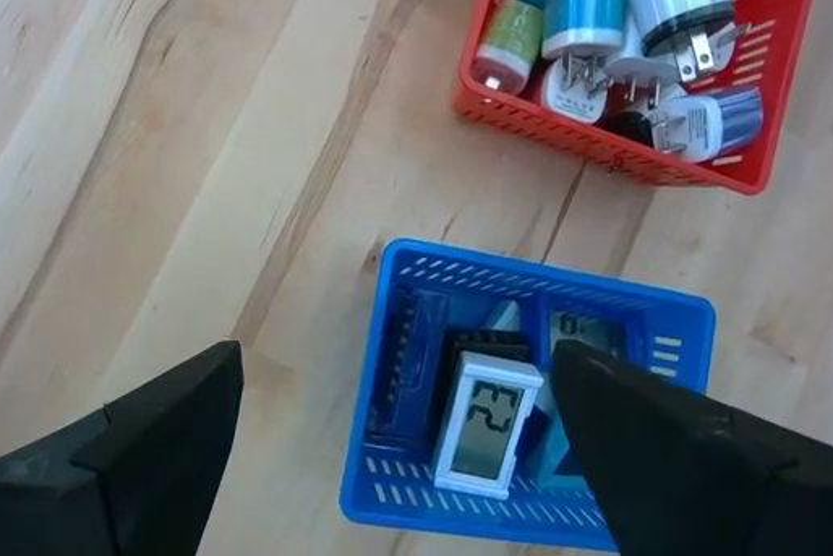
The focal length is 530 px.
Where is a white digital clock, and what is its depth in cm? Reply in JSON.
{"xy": [498, 383], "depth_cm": 22.9}
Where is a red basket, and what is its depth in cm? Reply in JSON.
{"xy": [772, 5], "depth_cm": 25.5}
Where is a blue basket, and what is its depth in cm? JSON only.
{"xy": [454, 279], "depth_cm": 25.4}
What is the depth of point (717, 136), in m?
0.231
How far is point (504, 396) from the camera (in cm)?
23.1
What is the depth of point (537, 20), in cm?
25.3
